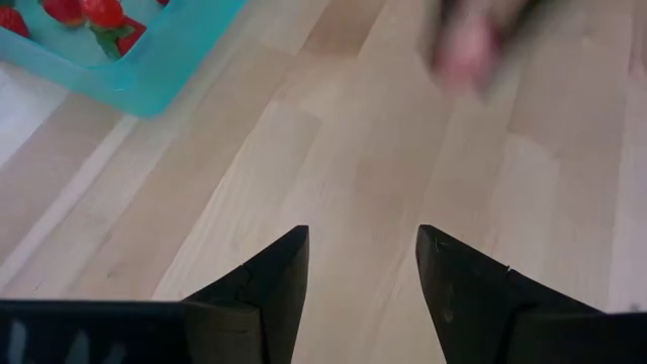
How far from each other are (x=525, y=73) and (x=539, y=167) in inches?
3.72

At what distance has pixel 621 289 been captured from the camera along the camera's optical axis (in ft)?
0.75

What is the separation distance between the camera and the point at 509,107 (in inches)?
11.01

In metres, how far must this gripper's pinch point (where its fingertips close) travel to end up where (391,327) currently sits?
0.13

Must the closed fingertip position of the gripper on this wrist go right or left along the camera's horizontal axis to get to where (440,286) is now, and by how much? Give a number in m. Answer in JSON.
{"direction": "right", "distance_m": 0.020}

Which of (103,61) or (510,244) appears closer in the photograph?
(510,244)

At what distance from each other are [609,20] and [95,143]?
0.48 meters

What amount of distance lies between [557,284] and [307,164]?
0.644 ft

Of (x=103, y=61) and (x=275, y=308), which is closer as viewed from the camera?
(x=275, y=308)

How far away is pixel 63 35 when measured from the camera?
26.6 cm

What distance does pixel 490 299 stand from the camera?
0.209ft

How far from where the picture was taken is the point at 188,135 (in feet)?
0.80

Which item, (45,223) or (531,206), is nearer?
(45,223)

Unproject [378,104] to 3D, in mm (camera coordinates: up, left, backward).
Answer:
(67, -43, -270)

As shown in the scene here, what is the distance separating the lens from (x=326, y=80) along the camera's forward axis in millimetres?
274

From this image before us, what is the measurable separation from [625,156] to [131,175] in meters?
0.39

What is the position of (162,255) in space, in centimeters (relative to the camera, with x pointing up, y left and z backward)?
(-4.5, 10.7, -21.3)

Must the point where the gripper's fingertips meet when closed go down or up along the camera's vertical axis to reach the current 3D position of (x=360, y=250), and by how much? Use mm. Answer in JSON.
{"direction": "down", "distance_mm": 25}

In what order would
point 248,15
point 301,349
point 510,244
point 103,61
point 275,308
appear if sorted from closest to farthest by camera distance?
point 275,308 < point 301,349 < point 510,244 < point 103,61 < point 248,15

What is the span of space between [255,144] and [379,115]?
4.00 inches

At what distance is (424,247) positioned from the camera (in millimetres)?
96

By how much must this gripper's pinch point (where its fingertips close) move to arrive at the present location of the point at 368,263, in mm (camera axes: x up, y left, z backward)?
(-33, -18, -113)

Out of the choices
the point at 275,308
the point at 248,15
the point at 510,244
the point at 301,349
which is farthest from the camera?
the point at 248,15

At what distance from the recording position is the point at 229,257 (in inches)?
8.50

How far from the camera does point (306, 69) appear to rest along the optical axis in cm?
27.6

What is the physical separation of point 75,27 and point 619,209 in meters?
0.46

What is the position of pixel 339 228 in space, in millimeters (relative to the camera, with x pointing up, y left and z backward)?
(-29, -9, -229)
